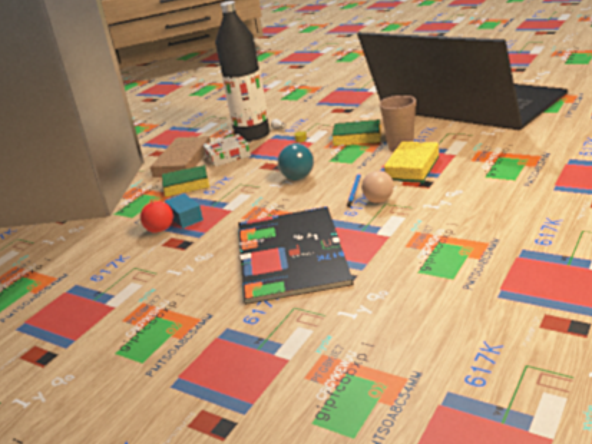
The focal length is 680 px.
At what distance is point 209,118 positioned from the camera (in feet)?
5.734

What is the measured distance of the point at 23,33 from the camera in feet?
3.768

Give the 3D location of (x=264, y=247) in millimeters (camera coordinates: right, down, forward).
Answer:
(-52, 41, 1116)

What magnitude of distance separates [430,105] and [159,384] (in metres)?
0.905

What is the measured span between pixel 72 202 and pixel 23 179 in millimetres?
104

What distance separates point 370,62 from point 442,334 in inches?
31.32

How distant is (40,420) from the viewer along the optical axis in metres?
0.846

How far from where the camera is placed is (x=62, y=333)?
100.4 centimetres

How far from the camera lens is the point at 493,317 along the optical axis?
90.0 centimetres

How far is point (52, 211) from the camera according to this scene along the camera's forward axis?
1.327 m

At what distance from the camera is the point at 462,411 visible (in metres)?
0.768

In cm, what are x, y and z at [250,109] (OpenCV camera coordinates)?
(-10.4, -25.6, 152.4)

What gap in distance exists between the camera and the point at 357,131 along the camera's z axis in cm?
144.4

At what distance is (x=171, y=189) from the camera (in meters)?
1.359

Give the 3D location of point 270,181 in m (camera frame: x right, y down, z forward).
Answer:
(-0.052, -0.083, 1.359)
